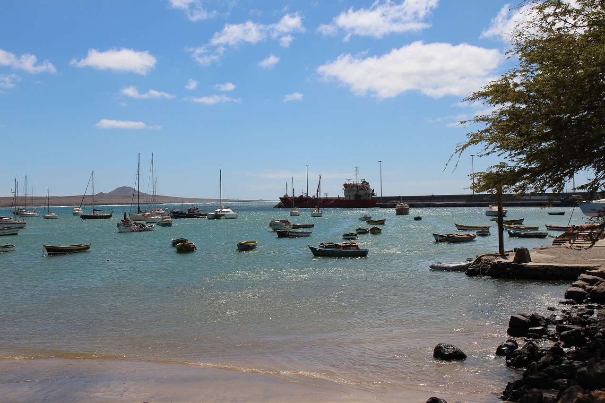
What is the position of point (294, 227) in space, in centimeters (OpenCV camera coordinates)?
(-117, 397, 6631)

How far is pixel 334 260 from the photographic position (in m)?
34.7

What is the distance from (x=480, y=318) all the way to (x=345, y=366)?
670 centimetres

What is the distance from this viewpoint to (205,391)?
33.8 feet

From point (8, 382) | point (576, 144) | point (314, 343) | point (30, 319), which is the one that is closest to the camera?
point (576, 144)

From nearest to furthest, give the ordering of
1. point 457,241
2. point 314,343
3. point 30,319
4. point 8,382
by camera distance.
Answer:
1. point 8,382
2. point 314,343
3. point 30,319
4. point 457,241

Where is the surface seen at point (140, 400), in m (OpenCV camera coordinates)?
(-3.58, 4.40, 9.77)

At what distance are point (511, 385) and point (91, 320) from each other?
1534cm

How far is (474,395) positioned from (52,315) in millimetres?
16922

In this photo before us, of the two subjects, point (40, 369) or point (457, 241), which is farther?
point (457, 241)

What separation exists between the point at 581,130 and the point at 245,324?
1228cm

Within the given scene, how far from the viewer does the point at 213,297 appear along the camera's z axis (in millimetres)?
21484

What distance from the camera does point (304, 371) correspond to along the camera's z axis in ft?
38.2

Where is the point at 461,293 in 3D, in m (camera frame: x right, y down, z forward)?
(7.43, 4.29, 20.67)

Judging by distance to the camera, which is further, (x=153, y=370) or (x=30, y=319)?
(x=30, y=319)

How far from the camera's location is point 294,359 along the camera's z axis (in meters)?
12.5

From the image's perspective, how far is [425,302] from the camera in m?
19.2

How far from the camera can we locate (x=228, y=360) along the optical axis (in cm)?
1262

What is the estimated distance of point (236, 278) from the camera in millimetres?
27344

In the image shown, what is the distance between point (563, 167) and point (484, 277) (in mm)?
15633

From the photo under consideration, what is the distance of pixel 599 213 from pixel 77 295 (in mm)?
22952

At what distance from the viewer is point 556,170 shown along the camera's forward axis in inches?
401
